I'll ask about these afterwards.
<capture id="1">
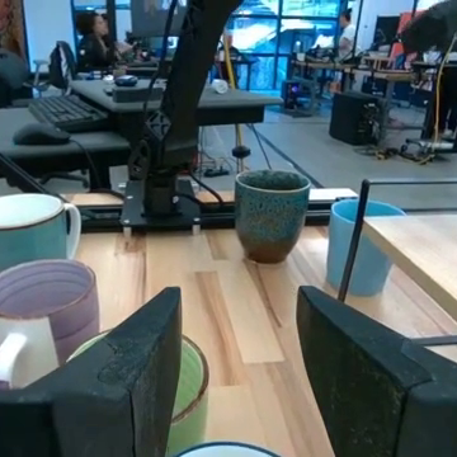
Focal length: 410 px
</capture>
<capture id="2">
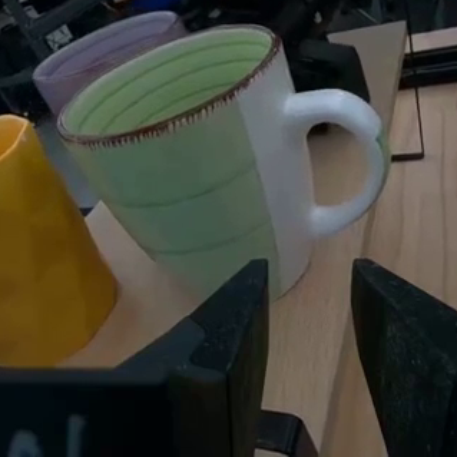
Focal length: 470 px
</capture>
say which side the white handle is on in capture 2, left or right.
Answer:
right
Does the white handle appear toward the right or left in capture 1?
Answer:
left
